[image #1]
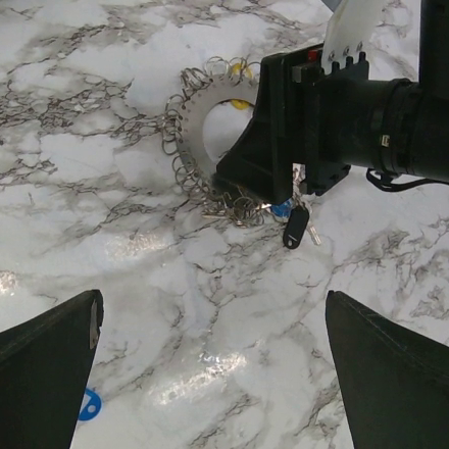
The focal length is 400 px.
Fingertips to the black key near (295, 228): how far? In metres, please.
0.276m.
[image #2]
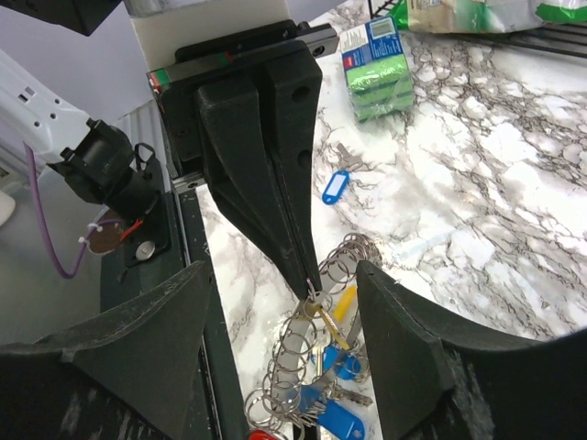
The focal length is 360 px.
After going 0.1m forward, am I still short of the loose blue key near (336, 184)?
yes
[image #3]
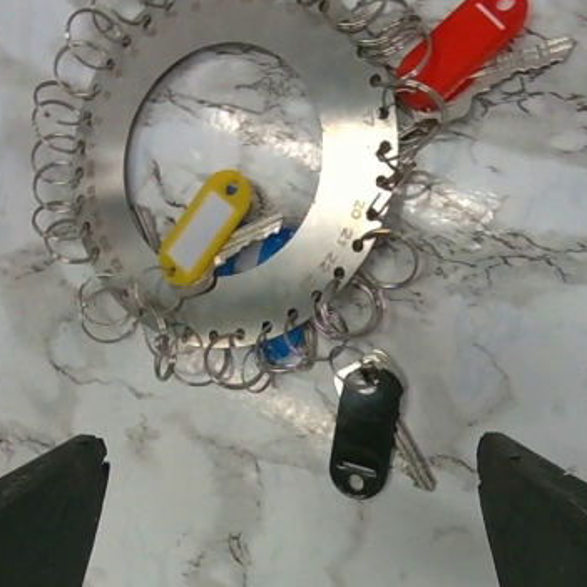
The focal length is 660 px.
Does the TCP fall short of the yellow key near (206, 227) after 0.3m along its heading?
no
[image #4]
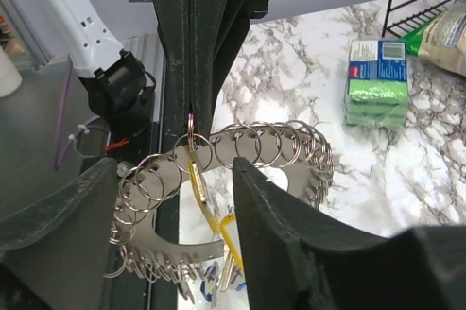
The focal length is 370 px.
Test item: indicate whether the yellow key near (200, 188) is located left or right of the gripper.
Right for the yellow key near (200, 188).
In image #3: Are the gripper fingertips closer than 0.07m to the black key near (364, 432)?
no
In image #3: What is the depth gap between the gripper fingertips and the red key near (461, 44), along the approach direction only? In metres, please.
Something like 0.135m.
